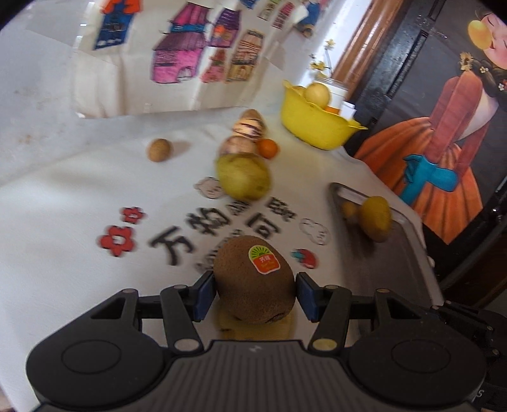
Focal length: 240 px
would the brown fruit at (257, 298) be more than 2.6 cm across Yep
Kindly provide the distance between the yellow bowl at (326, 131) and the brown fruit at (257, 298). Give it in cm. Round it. Close to 43 cm.
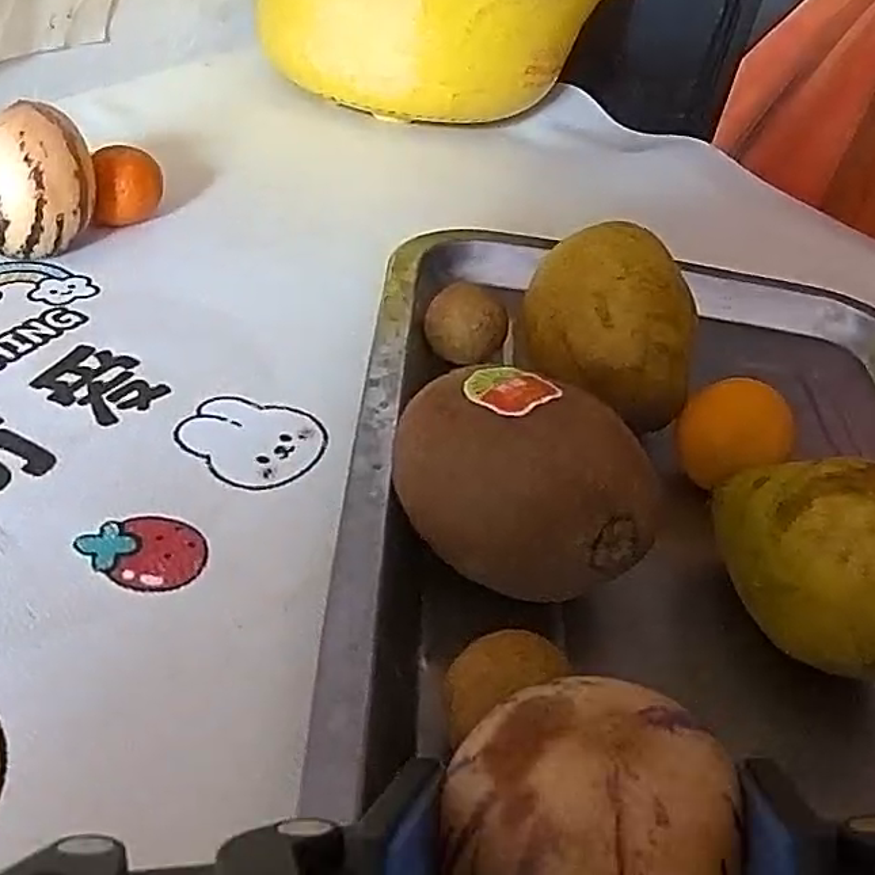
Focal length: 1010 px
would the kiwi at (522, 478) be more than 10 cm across Nope
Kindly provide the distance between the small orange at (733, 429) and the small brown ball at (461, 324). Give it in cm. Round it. Close to 9 cm.
